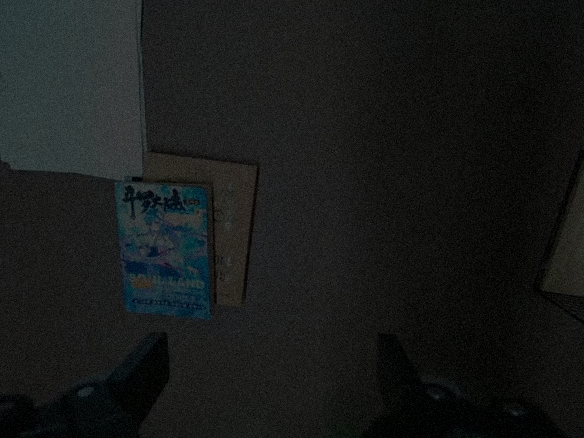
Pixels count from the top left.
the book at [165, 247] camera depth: 53.8 centimeters
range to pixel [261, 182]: 54.7 centimeters
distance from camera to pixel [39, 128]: 53.8 centimeters
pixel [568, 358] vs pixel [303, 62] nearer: Pixel [303, 62]
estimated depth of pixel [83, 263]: 59.3 centimeters
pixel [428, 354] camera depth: 61.0 centimeters
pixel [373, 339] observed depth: 60.6 centimeters
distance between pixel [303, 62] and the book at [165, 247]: 34.0 centimeters
